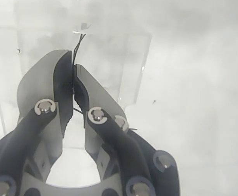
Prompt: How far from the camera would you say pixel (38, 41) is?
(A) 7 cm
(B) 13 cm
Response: B

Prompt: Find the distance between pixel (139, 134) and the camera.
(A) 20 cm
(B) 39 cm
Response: A

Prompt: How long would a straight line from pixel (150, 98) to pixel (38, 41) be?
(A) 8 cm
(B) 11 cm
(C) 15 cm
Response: B

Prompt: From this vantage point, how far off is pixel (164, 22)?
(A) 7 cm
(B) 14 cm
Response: B

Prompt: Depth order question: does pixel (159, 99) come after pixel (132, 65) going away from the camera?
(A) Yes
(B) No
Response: A

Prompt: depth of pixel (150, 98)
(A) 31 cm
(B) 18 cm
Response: B

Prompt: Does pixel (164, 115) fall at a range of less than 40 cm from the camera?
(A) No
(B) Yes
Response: B

